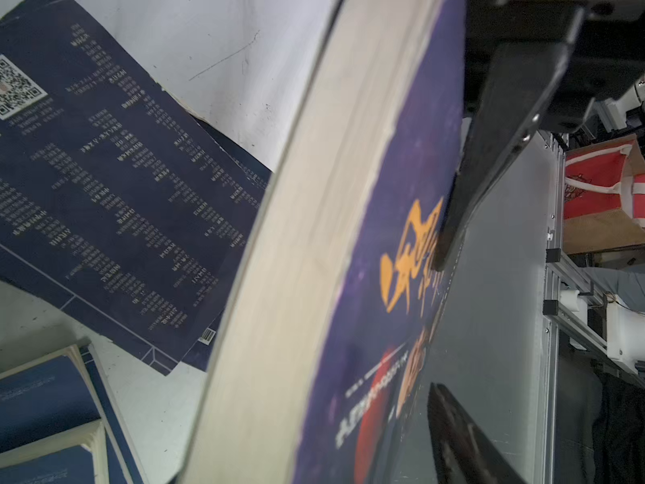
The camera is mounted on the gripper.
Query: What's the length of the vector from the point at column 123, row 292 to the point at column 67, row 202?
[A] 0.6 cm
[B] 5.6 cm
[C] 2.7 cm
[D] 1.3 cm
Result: [B]
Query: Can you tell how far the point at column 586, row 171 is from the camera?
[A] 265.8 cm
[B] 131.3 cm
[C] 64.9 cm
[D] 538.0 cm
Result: [C]
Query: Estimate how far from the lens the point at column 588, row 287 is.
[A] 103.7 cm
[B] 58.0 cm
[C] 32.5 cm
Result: [B]
